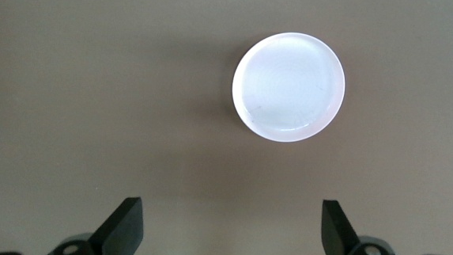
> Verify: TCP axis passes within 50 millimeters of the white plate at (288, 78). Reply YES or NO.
NO
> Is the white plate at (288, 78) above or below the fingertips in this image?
above
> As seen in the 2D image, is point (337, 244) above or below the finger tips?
below
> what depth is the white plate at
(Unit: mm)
511
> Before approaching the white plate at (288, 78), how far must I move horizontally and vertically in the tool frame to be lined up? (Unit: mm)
71 to the right; 47 up
